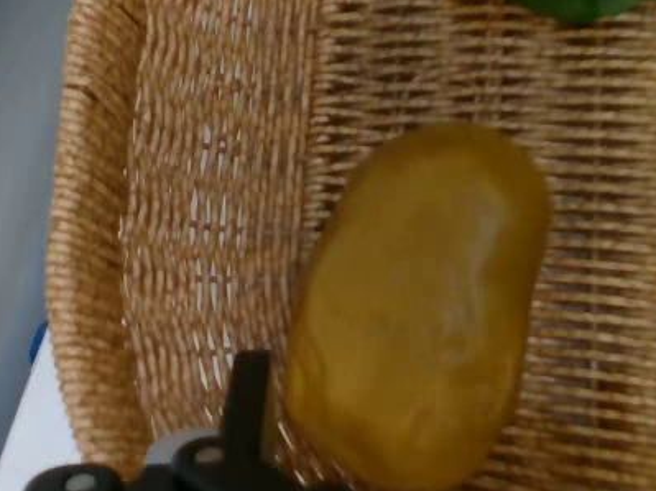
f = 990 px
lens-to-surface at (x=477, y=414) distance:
230 millimeters
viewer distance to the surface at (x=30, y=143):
454 millimeters
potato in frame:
YES
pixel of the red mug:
red mug not found
